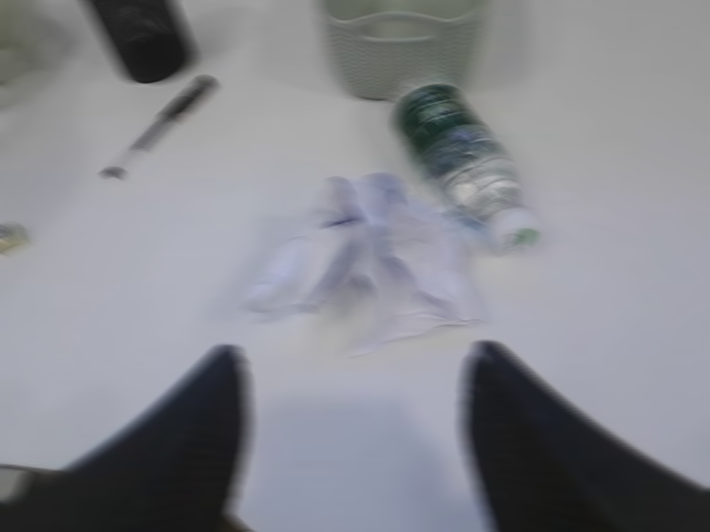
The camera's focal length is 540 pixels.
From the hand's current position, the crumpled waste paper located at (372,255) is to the right.
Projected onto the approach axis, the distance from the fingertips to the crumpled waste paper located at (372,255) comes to 23 centimetres.
